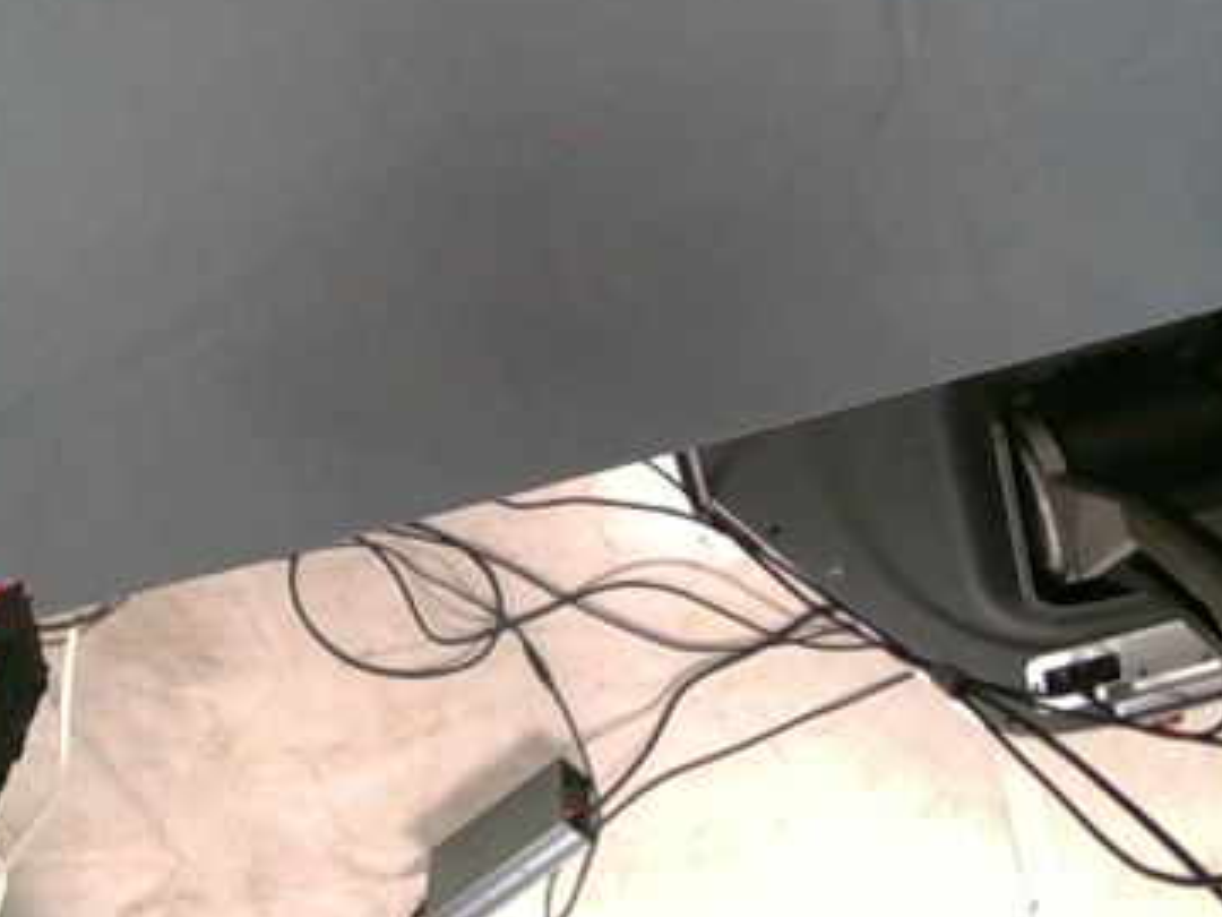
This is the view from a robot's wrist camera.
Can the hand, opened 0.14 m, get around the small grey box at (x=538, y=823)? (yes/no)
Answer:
yes
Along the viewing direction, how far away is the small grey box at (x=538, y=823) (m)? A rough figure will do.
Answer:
1.6 m
